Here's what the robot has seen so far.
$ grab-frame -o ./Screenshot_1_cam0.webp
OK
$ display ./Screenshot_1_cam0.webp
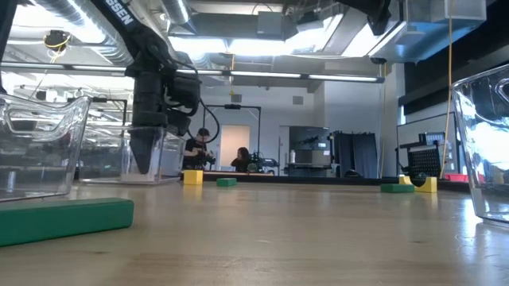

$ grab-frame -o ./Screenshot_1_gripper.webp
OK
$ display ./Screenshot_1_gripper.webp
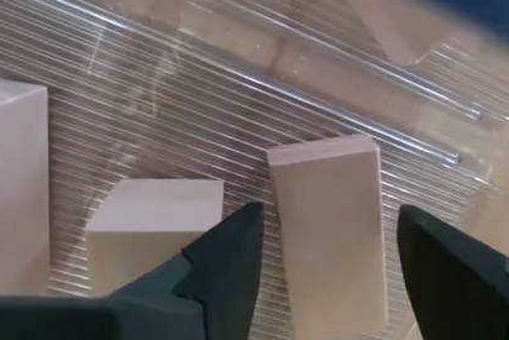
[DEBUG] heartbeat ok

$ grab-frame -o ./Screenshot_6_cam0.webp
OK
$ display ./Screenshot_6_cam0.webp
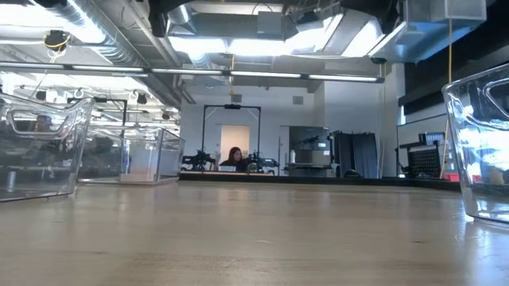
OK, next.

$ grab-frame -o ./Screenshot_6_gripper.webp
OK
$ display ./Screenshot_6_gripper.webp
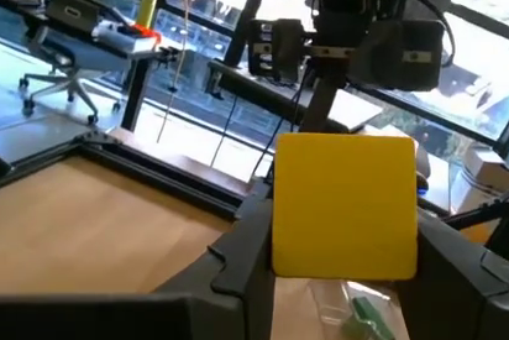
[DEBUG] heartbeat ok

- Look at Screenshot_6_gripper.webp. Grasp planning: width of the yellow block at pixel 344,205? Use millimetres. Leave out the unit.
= 33
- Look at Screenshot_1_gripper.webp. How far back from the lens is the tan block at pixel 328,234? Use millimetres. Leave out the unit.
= 107
